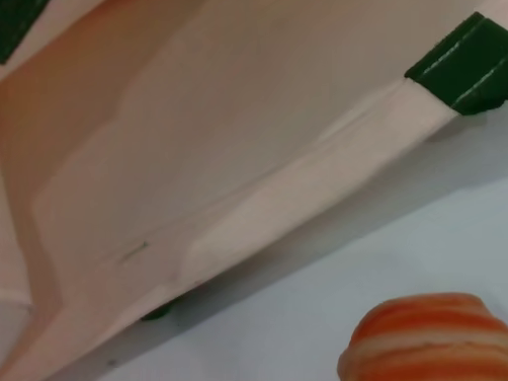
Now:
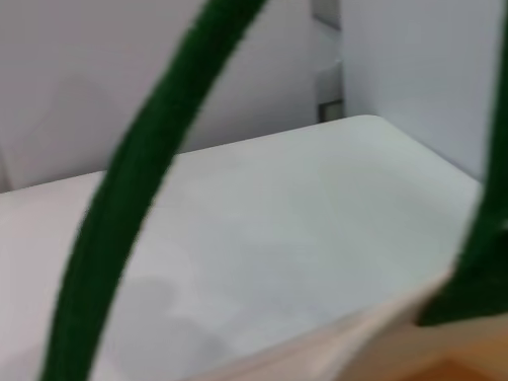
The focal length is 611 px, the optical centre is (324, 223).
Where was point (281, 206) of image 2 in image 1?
out of view
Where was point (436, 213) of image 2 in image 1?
out of view
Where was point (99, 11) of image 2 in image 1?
out of view
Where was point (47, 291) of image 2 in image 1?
out of view
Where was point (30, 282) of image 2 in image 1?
out of view
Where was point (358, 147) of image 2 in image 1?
out of view
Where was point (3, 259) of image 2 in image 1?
out of view
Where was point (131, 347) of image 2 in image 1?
out of view
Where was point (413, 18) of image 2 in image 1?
out of view
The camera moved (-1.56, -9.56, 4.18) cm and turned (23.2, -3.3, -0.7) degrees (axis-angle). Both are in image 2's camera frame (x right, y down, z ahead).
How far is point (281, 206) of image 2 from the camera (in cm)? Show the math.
Match in image 1: out of view, so can't triangulate
Depth by eye: about 59.8 cm
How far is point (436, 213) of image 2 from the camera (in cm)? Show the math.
Match in image 1: out of view, so can't triangulate
Depth by eye: about 57.2 cm
